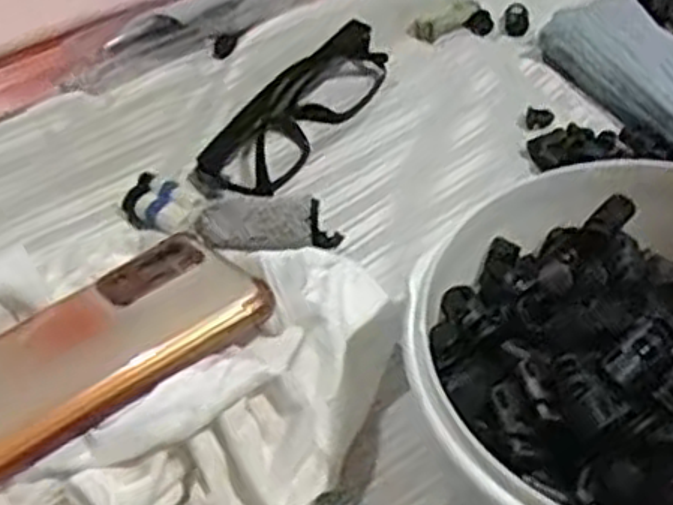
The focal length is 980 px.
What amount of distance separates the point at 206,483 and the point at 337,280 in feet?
0.34

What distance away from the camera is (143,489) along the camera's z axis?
0.34 meters

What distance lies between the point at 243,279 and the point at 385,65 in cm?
21.1

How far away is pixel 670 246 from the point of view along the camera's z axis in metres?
0.37

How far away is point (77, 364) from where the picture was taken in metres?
0.36

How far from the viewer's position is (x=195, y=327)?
0.36m

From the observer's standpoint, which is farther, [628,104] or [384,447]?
[628,104]

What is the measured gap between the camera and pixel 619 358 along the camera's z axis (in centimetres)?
30.0

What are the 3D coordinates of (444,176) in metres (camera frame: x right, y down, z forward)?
(0.053, -0.038, 0.480)

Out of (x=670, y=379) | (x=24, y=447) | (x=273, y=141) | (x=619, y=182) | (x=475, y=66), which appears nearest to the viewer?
(x=670, y=379)

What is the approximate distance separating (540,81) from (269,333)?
0.789 feet

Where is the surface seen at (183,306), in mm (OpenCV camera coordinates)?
(-57, 20, 371)

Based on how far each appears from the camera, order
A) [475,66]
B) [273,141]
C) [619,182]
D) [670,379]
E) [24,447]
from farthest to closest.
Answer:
[475,66], [273,141], [619,182], [24,447], [670,379]

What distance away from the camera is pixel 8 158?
19.28 inches

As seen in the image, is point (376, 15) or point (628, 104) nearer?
point (628, 104)

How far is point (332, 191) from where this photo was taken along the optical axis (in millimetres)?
473

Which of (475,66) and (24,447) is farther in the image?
(475,66)

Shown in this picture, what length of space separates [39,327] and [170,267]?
0.185 ft

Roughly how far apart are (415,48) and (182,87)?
136 mm

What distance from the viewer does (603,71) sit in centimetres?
50.5

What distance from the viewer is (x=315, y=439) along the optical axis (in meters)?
0.36

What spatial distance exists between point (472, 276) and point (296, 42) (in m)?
0.23

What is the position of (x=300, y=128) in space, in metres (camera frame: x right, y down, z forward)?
(-0.019, -0.064, 0.506)
